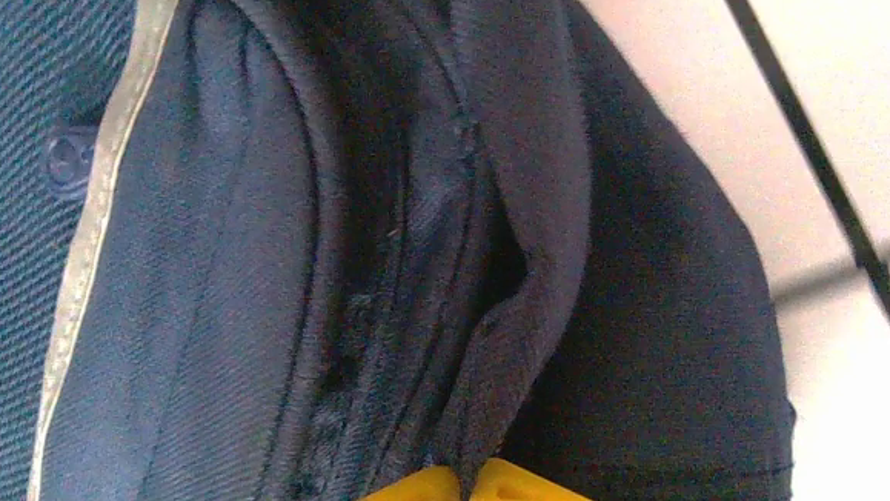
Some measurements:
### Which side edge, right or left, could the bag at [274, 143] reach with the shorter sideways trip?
left

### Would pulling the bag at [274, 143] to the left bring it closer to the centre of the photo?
no

